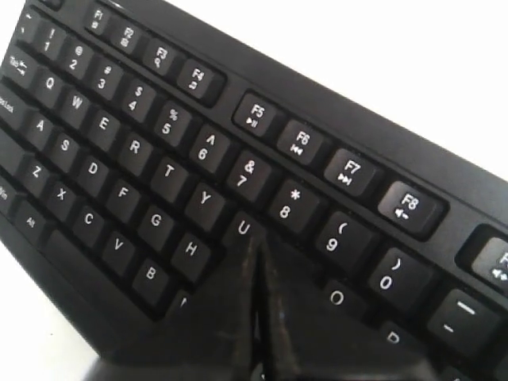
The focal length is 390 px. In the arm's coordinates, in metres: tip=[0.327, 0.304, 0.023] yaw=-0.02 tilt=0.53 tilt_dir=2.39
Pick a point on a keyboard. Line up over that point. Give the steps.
Keyboard: at (159, 143)
Spot straight below the gripper: (274, 273)
Error right in the image: about -0.052 m
Error up in the image: about 0.045 m
Image right, in the arm's axes = (cos(yaw), sin(yaw)) = (cos(-0.02), sin(-0.02)) = (1.000, -0.020)
Image up, in the arm's axes = (-sin(yaw), cos(yaw)) = (0.020, 1.000)
Move = error right * image right + error up * image up = -0.052 * (1.000, -0.020) + 0.045 * (0.020, 1.000) = (-0.051, 0.046) m
Goal = tip + move = (0.327, 0.304) + (-0.051, 0.046) = (0.276, 0.350) m
Length of the move = sqrt((-0.051)^2 + 0.046^2) = 0.069 m
Already lined up (within 0.02 m)? 0.069 >= 0.02, so no
